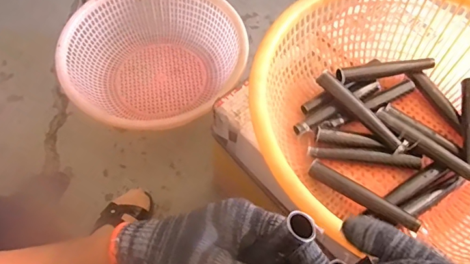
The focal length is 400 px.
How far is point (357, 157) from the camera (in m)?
0.536
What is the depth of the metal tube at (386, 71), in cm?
59.3
